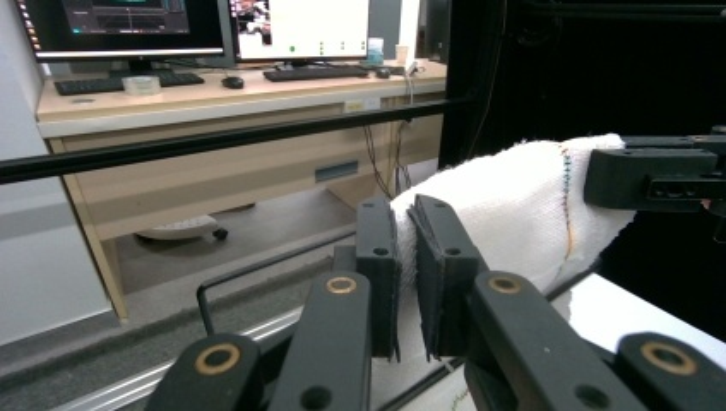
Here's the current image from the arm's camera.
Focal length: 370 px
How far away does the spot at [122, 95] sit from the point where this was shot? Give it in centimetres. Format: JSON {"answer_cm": 113.3}
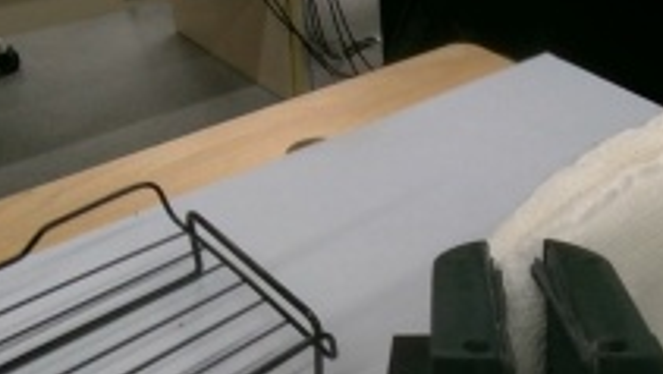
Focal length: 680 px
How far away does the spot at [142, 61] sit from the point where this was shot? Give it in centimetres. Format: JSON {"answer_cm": 204.5}
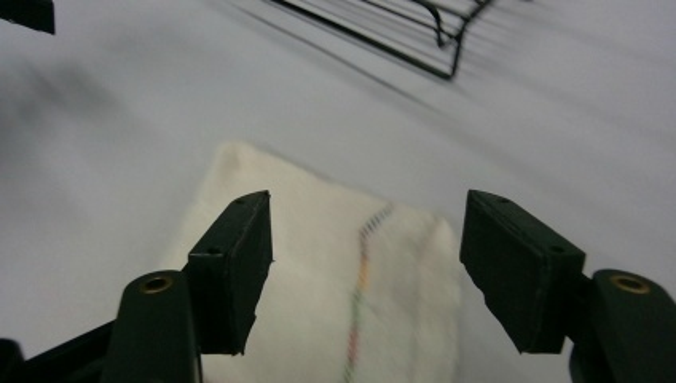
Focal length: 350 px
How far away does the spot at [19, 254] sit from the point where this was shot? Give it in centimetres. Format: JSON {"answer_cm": 19.3}
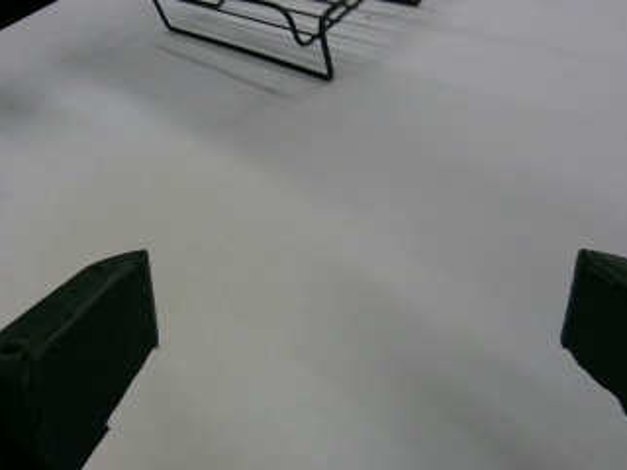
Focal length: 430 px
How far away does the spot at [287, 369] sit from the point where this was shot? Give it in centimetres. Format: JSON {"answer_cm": 16.9}
